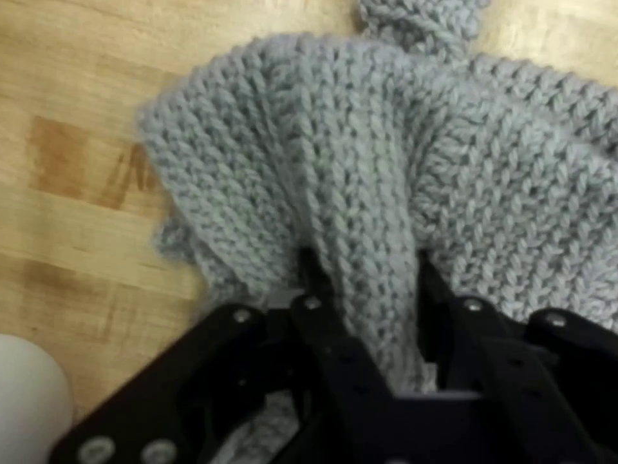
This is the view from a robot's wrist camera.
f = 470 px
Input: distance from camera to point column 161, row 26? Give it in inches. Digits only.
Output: 6.4
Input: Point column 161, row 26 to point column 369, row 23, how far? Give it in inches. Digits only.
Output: 2.8
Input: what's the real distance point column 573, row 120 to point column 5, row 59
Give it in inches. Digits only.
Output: 7.8
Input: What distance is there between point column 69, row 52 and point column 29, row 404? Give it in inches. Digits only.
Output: 4.8
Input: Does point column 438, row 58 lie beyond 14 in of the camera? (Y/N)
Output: N
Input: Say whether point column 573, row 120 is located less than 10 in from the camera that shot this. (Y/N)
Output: Y
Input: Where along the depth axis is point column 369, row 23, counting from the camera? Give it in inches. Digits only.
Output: 6.4
